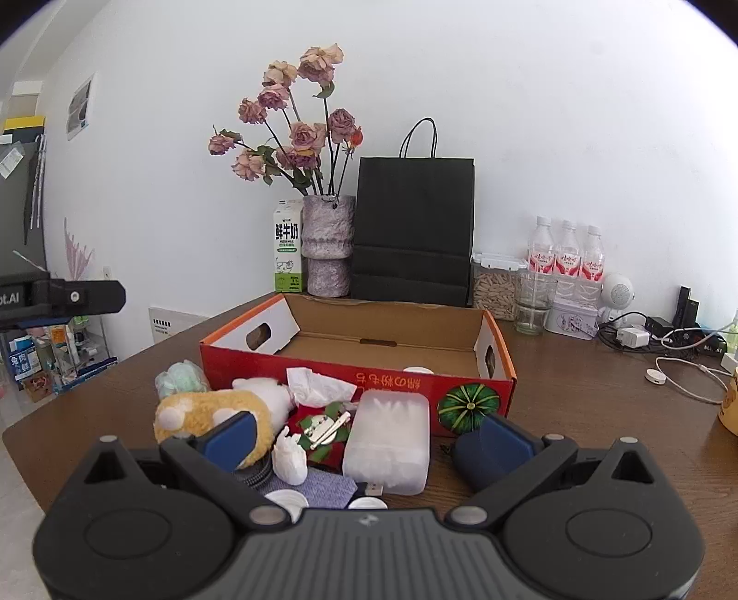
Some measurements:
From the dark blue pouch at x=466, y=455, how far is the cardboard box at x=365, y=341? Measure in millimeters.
312 mm
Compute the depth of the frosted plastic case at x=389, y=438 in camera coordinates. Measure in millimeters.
256 mm
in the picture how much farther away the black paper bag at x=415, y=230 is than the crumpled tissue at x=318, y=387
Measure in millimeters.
376 mm
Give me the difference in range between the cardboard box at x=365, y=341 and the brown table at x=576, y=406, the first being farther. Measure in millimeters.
179 mm
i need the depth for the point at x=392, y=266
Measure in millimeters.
724 mm
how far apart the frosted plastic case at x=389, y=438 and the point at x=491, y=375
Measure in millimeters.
190 mm
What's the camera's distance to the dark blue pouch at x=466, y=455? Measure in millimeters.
265 mm
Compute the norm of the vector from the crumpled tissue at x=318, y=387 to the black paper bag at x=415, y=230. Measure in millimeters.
479 mm
